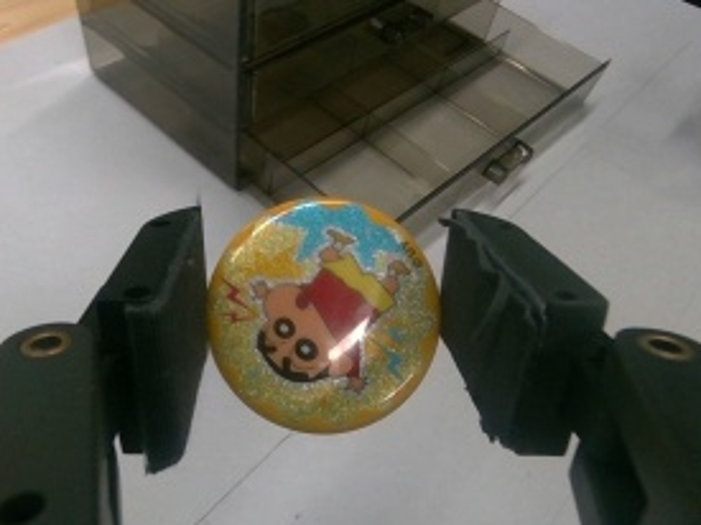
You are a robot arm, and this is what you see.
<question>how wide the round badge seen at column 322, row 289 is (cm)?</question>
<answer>About 4.0 cm across.</answer>
